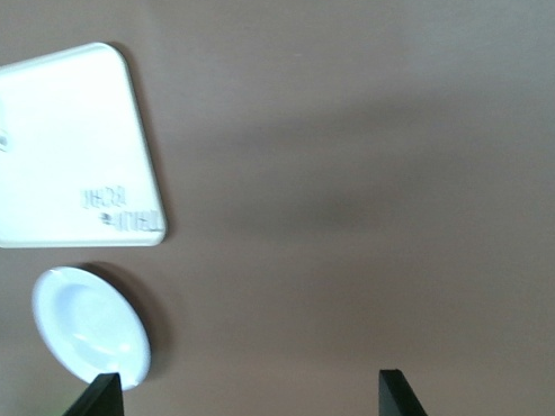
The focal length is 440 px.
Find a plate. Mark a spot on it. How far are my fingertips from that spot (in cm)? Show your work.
Where the fingertips would meet: pixel (252, 377), depth ~ 16.4 cm
Plate: pixel (91, 328), depth ~ 71.7 cm
Forward = object depth - fingertip depth = 71.7 - 16.4 = 55.3 cm
Right of the fingertips ~ -30.2 cm
Down from the fingertips ~ 12.3 cm
Straight-line distance = sqrt(forward**2 + right**2 + down**2) = sqrt(55.3**2 + (-30.2)**2 + 12.3**2) = 64.2 cm
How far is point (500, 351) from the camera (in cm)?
47.2
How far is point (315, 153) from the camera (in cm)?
47.9
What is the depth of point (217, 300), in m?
0.603
